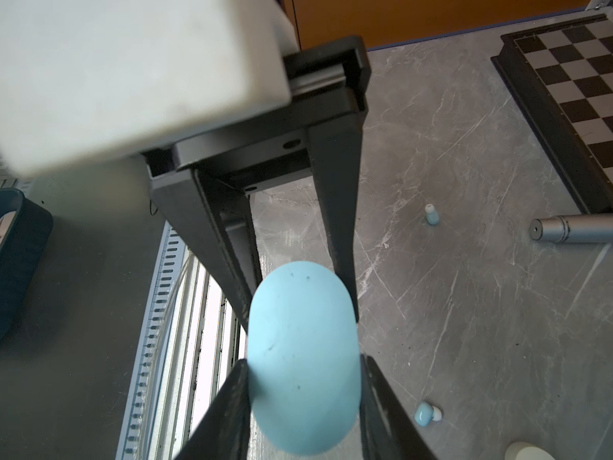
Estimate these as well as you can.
Which is nearest the camera out of the point at <212, 243> and the point at <207, 406>? Answer in JSON. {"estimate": "point at <212, 243>"}
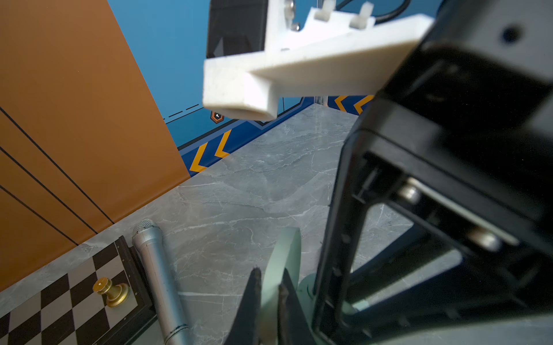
Which is nearest the camera out of the point at <210, 204> and the point at <290, 271>? Answer in JSON. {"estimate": "point at <290, 271>"}
